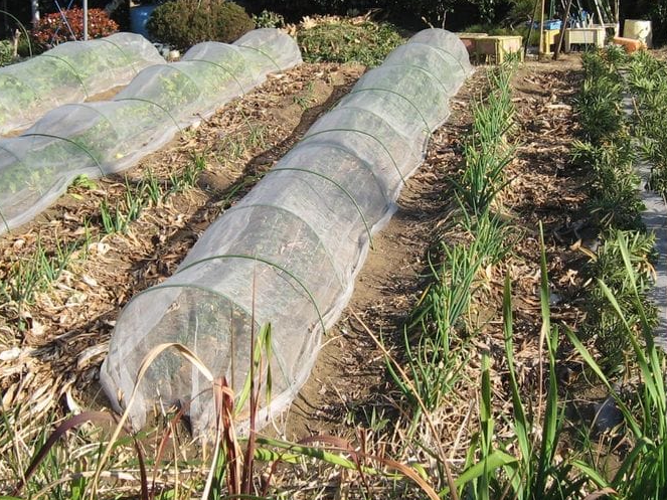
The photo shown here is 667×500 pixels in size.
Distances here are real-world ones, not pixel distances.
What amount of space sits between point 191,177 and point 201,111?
2.05m

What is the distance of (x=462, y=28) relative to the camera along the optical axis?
13.1m

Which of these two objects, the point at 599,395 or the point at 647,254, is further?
the point at 647,254

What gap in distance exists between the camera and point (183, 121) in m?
8.27

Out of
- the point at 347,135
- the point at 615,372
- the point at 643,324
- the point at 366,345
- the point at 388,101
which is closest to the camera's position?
the point at 643,324

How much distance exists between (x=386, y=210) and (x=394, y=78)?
2.31 meters

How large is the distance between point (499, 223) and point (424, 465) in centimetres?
256

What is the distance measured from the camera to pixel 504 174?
21.4 ft

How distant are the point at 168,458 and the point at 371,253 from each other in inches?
85.6

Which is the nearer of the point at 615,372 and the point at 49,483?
the point at 49,483

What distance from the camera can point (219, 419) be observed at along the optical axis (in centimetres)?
259

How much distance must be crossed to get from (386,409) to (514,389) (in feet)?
5.48

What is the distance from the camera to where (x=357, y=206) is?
18.1 feet

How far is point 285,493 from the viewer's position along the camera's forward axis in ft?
10.3

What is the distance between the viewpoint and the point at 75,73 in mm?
9357

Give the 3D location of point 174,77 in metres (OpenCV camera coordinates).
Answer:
(-1.36, -1.47, 8.59)

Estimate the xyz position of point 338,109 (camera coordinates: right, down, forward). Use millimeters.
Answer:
(35, -982, 6998)

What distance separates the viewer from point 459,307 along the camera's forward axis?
431cm

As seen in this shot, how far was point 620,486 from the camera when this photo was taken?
2540 mm

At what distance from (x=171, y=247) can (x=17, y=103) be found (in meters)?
3.61

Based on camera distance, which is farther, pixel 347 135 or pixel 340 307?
pixel 347 135

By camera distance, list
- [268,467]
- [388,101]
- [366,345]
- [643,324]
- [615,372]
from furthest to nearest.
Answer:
[388,101] > [366,345] > [615,372] > [268,467] > [643,324]

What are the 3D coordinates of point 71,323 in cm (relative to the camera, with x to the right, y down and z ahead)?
(-127, 36, 495)
